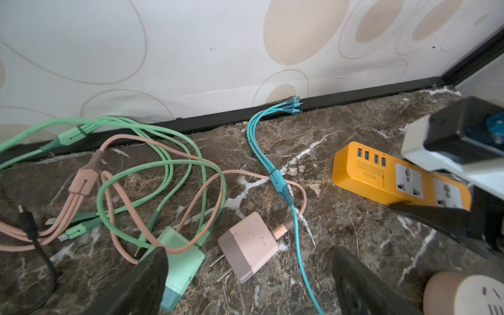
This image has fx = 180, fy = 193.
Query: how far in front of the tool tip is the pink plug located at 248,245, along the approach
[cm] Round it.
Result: Roughly 5 cm.
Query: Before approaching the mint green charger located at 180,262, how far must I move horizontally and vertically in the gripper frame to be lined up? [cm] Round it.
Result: 5 cm to the left and 5 cm down.
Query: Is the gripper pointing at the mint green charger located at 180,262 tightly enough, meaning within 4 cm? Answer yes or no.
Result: No.
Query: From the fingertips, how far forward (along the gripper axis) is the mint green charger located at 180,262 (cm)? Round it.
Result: Roughly 3 cm.
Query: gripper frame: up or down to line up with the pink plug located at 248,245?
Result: Down.
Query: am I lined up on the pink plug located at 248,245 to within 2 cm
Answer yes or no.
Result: No.
